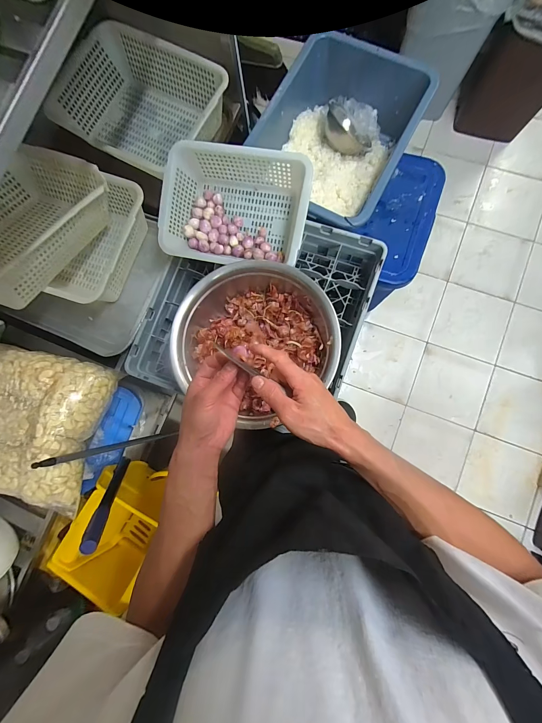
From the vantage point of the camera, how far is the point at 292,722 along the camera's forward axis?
0.138 metres

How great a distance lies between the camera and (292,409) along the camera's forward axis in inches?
12.84

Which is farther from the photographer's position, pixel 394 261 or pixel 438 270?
pixel 438 270

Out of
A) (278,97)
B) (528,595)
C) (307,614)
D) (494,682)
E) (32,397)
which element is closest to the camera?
(494,682)

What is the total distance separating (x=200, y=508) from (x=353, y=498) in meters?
0.184

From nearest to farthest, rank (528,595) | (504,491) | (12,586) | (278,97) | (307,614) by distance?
(307,614) < (528,595) < (12,586) < (278,97) < (504,491)

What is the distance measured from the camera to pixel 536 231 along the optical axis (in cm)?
140.6

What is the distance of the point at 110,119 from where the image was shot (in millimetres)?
820

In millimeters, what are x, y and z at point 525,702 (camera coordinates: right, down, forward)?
(121, 162, 137)

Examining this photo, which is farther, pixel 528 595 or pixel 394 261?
pixel 394 261

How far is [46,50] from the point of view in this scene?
1.178 ft

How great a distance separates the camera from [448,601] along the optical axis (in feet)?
0.639

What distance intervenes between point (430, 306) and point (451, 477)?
760mm

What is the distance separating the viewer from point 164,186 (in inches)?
25.25

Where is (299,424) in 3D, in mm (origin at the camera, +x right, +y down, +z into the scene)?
(32, 71, 324)

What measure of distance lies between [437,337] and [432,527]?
1225mm

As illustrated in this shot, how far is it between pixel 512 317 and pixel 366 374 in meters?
0.720

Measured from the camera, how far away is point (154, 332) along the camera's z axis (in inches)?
29.28

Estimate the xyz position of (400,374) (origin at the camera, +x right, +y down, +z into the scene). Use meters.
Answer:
(0.592, 0.060, 1.324)

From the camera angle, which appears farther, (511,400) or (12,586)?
(511,400)

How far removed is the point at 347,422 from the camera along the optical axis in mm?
330

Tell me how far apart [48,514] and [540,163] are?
2377 millimetres

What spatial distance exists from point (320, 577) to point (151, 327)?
0.646 meters
